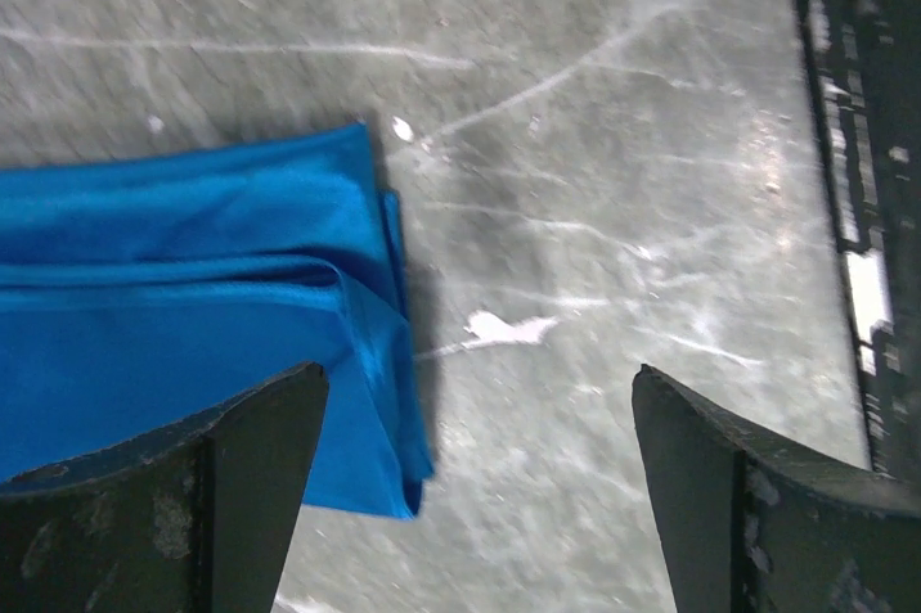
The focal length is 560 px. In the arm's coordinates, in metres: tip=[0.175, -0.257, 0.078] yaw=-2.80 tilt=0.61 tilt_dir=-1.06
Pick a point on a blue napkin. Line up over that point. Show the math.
Blue napkin: at (165, 275)
Spot straight below the gripper: (505, 303)
Gap right in the image ≈ -0.134 m
Gap up in the image ≈ 0.009 m
Image right, in the arm's axes = (cos(yaw), sin(yaw)) = (cos(-2.80), sin(-2.80)) = (-0.942, -0.335)
Image up, in the arm's axes = (-sin(yaw), cos(yaw)) = (0.335, -0.942)
Move = gap right × image right + gap up × image up = -0.134 × (-0.942, -0.335) + 0.009 × (0.335, -0.942) = (0.129, 0.036) m
Target = tip + move = (0.175, -0.257) + (0.129, 0.036) = (0.304, -0.221) m
Length of the move = √(0.129² + 0.036²) = 0.134 m
Already lined up (within 0.02 m)? 0.134 ≥ 0.02, so no
